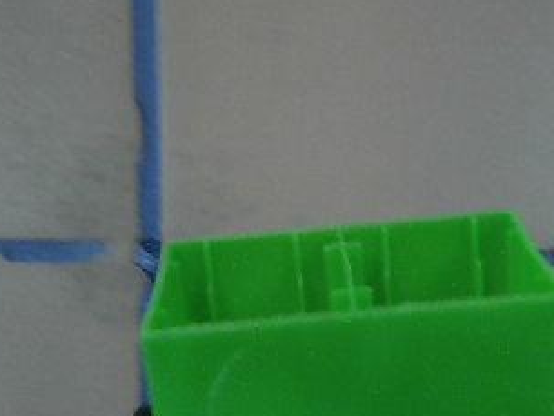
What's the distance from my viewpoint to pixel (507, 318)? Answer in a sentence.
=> The estimated depth of pixel (507, 318) from the camera is 12 cm.
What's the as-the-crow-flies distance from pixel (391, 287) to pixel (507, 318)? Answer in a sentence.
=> The distance separating pixel (391, 287) and pixel (507, 318) is roughly 3 cm.
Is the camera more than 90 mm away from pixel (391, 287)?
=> yes
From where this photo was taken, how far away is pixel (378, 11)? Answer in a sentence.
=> Pixel (378, 11) is at a depth of 32 cm.
